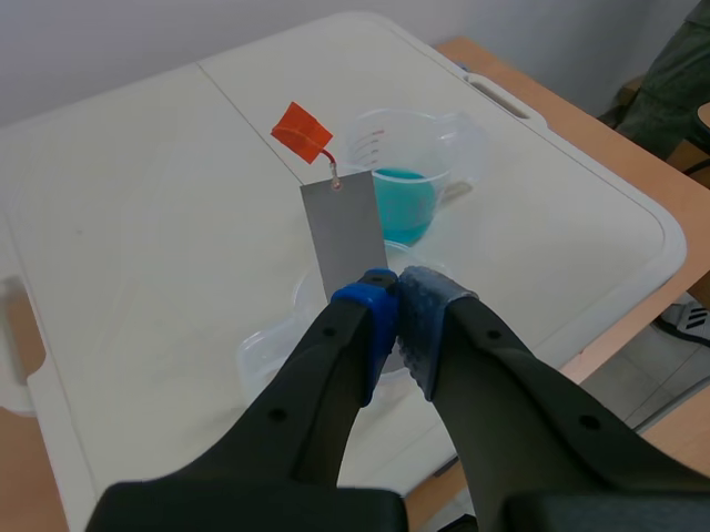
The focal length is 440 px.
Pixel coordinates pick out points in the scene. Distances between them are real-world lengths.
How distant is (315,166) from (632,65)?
1372mm

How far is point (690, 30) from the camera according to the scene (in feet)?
2.992

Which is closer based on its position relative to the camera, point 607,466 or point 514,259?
point 607,466

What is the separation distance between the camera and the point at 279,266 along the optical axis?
1.214ft

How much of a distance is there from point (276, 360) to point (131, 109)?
1.157 ft

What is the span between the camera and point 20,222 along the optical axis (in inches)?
15.25

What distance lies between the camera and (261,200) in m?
0.411

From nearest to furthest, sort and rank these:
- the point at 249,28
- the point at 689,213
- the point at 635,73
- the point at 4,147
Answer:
the point at 4,147, the point at 689,213, the point at 249,28, the point at 635,73

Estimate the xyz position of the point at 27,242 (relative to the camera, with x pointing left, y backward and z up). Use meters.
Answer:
(0.288, -0.375, 0.028)

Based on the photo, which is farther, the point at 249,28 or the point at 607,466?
the point at 249,28

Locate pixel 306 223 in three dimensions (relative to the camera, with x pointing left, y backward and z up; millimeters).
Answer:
(47, -396, 47)

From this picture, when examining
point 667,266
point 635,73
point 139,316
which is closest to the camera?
point 139,316

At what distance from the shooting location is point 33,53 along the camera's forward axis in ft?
1.856

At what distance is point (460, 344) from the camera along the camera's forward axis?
0.327ft

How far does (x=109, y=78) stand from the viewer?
2.086 feet

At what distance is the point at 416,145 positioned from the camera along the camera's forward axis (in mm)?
390

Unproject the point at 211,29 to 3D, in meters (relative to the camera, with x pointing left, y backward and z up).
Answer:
(0.229, -0.670, 0.381)

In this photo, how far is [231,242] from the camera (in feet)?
1.258

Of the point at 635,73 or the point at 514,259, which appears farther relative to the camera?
the point at 635,73

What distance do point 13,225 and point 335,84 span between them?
0.358 m

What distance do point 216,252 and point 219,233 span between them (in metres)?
0.021

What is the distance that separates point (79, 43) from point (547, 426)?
0.743 meters

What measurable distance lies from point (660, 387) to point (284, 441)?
4.516 ft
